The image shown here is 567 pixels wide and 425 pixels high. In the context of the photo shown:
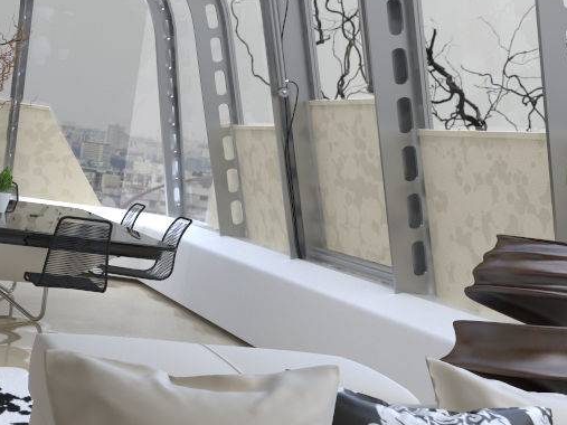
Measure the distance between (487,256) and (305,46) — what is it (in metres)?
3.79

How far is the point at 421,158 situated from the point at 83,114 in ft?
17.1

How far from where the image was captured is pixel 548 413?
2.25 meters

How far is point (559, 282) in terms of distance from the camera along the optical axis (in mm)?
3723

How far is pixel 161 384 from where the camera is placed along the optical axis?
75.1 inches

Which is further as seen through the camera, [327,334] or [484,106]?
[327,334]

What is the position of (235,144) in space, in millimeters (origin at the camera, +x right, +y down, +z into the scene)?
(-437, -613, 8985)

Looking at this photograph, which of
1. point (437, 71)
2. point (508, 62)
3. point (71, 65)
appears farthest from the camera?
point (71, 65)

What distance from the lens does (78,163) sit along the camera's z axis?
1053cm

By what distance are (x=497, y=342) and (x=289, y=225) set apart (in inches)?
154

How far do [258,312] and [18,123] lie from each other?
425cm

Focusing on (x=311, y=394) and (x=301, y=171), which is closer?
(x=311, y=394)

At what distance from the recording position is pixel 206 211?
33.6 feet

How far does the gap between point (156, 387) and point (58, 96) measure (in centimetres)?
883

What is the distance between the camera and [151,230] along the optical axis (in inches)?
397

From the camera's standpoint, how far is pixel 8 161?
10.2m

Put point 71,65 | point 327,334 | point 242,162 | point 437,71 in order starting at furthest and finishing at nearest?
point 71,65, point 242,162, point 327,334, point 437,71

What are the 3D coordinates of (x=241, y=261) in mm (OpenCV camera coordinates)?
(-338, 384, 7854)

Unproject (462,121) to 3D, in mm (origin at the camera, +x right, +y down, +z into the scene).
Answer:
(1014, -522, 5807)

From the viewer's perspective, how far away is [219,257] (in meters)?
8.26

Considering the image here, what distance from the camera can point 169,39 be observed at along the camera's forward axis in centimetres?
1021

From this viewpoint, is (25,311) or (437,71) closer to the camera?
(437,71)

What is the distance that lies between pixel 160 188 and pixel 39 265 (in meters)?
4.08
